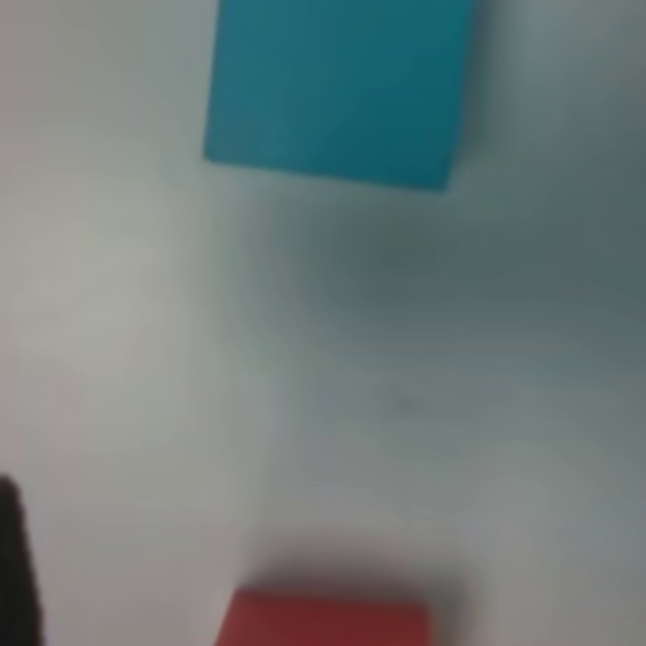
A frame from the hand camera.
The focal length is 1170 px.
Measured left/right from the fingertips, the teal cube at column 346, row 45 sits 2.1cm to the left.
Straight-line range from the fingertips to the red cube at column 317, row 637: 11.0cm.
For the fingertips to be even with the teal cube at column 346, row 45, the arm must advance 8.1cm.
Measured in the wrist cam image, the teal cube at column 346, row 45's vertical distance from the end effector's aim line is 3.0cm up.
